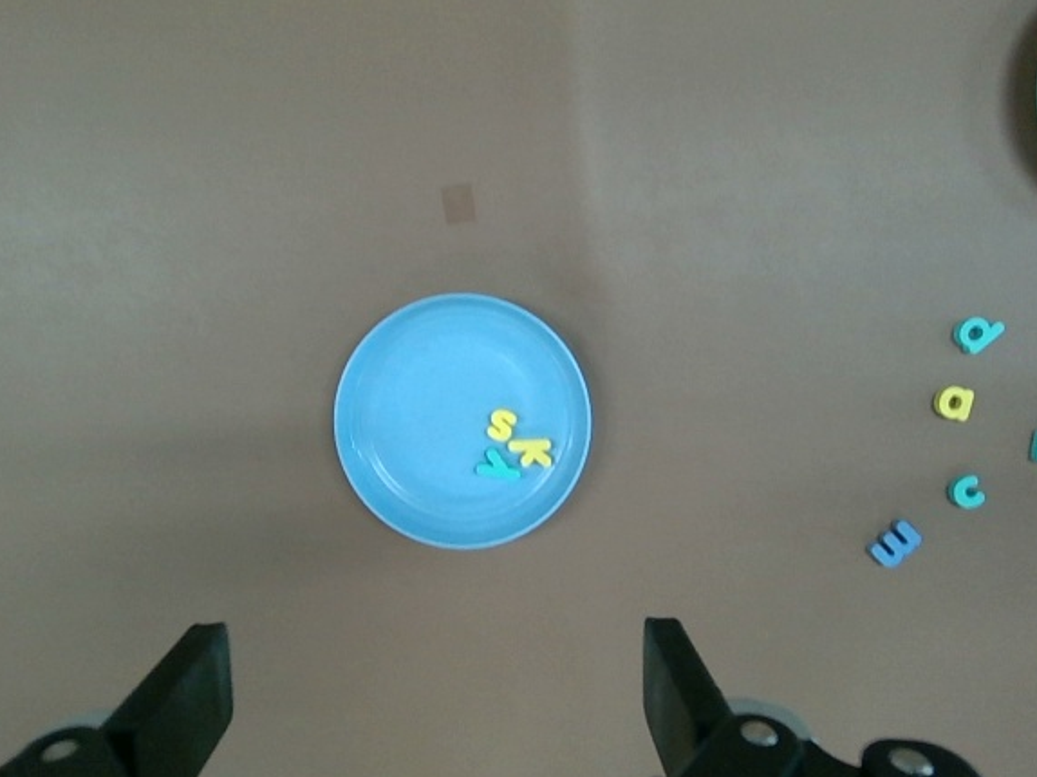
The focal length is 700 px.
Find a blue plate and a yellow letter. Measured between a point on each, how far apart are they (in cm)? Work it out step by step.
Blue plate: pixel (461, 420), depth ≈ 55.4 cm
Yellow letter: pixel (952, 403), depth ≈ 54.5 cm
Gap across the image ≈ 38.6 cm
Depth gap = 55.4 - 54.5 = 0.9 cm
Total distance = √(gap across the image² + depth gap²) = √(38.6² + 0.9²) = 38.6 cm
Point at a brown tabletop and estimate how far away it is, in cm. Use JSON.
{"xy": [172, 199], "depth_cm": 55.0}
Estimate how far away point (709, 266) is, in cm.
54.3
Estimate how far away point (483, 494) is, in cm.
55.7
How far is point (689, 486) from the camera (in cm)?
55.9
